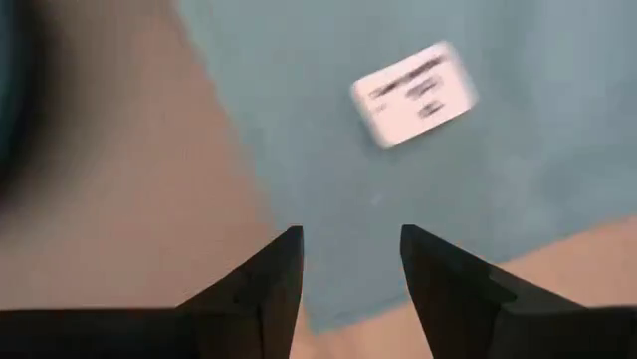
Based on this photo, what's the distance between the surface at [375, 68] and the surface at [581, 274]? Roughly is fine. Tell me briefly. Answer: The Euclidean distance from the surface at [375, 68] to the surface at [581, 274] measures 0.14 meters.
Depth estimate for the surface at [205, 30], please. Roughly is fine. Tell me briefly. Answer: In camera coordinates, the surface at [205, 30] has a depth of 0.17 meters.
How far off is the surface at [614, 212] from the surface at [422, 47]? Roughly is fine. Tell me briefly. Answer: The Euclidean distance from the surface at [422, 47] to the surface at [614, 212] measures 0.12 meters.
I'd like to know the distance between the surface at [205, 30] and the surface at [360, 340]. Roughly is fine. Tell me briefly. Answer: Between the surface at [205, 30] and the surface at [360, 340], the distance is 0.18 meters.
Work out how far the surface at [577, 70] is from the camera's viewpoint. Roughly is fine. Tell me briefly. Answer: From the lens, the surface at [577, 70] is about 0.15 meters away.
